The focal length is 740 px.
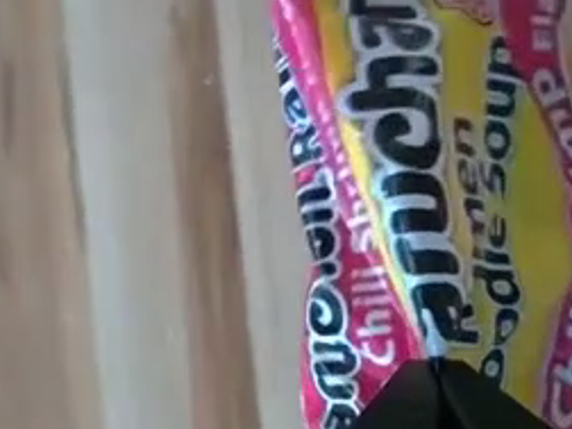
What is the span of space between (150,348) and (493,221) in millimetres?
123

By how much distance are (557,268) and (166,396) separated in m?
0.123

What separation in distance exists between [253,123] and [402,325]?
113 mm

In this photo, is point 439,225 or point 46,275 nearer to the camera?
point 439,225

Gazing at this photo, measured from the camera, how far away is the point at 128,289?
209 millimetres

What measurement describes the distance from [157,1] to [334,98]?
0.123 m

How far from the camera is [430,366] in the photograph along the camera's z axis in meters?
0.100

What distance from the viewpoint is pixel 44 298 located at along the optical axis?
0.701 ft

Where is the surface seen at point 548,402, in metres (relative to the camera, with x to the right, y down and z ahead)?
(0.041, 0.030, 0.111)

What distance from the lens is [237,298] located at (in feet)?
0.662

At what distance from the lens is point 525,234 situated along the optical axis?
112mm

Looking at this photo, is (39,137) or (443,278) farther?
(39,137)

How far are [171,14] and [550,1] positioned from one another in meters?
0.118

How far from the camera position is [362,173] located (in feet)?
0.353

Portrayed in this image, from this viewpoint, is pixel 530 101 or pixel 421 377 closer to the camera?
pixel 421 377

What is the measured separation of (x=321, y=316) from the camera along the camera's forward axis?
11.4 centimetres

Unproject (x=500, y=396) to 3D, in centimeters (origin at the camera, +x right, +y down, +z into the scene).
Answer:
(2.7, 2.3, 8.8)

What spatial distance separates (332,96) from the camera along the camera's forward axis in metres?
0.111

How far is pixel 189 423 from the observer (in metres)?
0.200

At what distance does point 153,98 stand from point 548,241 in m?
0.132

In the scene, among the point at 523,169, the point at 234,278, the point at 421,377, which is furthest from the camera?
the point at 234,278

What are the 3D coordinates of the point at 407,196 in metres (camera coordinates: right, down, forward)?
(0.018, -0.003, 0.105)

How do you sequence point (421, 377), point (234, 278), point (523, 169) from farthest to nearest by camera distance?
point (234, 278) > point (523, 169) > point (421, 377)
